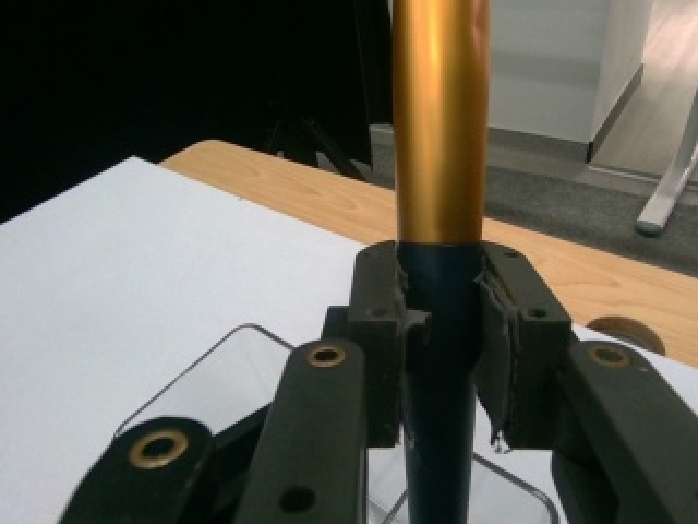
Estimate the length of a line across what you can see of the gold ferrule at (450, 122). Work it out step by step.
Real span ≈ 1.6 cm
Endpoints: (395, 122), (485, 122)
Span in pixels = 485 - 395 = 90 px
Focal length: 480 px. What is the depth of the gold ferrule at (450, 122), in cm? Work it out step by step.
Distance from the camera = focal length · real span / span in pixels = 480 · 1.6 / 90 = 8.5 cm
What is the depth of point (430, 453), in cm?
10.1
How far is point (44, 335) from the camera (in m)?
0.341
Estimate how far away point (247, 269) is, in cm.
37.2
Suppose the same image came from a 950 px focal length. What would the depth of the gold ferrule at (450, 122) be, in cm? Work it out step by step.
Distance from the camera = focal length · real span / span in pixels = 950 · 1.6 / 90 = 16.9 cm
